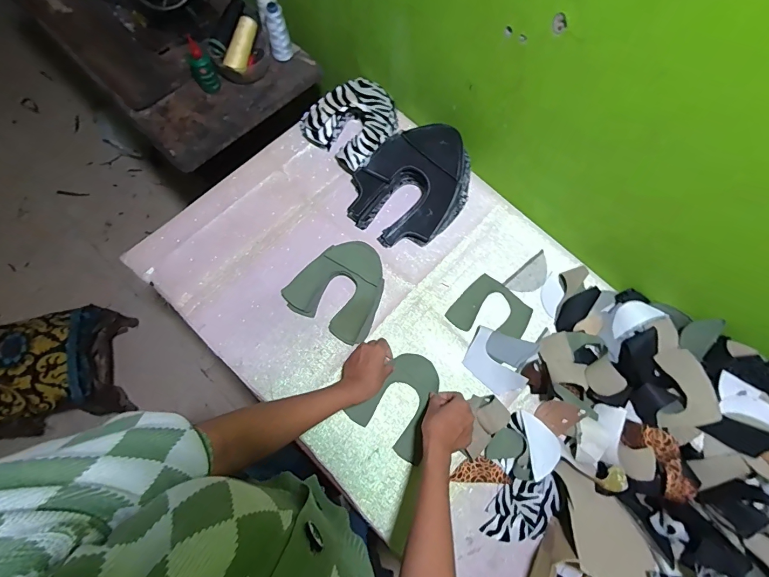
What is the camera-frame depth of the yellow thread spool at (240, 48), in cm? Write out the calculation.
Edge pixels: (251, 17), (233, 70)
Physical size parallel to the image plane ≈ 11.6 cm
Apparent size = √((251 − 233)² + (70 − 17)²) = 56 px
Focal length ≈ 390 px
Depth = focal length × physical size / apparent size = 390 × 11.6 / 56 = 80.8 cm
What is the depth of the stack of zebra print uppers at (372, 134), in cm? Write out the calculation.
Edge pixels: (380, 85), (319, 147)
Physical size parallel to the image plane ≈ 17.5 cm
Apparent size = √((380 − 319)² + (147 − 85)²) = 87 px
Depth = focal length × physical size / apparent size = 390 × 17.5 / 87 = 78.4 cm
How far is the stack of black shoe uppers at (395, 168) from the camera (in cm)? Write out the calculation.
Edge pixels: (352, 181), (470, 181)
Physical size parallel to the image plane ≈ 22.4 cm
Apparent size = 470 − 352 = 118 px
Depth = focal length × physical size / apparent size = 390 × 22.4 / 118 = 74.0 cm
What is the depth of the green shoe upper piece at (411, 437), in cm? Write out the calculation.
Edge pixels: (419, 354), (363, 427)
Physical size parallel to the image plane ≈ 15.8 cm
Apparent size = √((419 − 363)² + (427 − 354)²) = 92 px
Depth = focal length × physical size / apparent size = 390 × 15.8 / 92 = 67.0 cm
